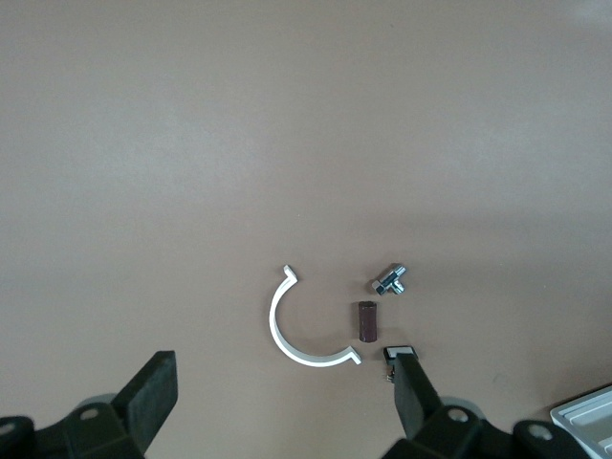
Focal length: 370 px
[INFO] depth to the point at (139,212): 586mm
[INFO] depth of the point at (321,313): 614mm
[INFO] the point at (401,130) z distance from camera: 576mm
[INFO] line length the point at (469,284) to the point at (98,261): 609mm
[INFO] Euclidean the point at (597,190)–the point at (321,313): 489mm
[INFO] distance from camera to the point at (469,284): 612mm
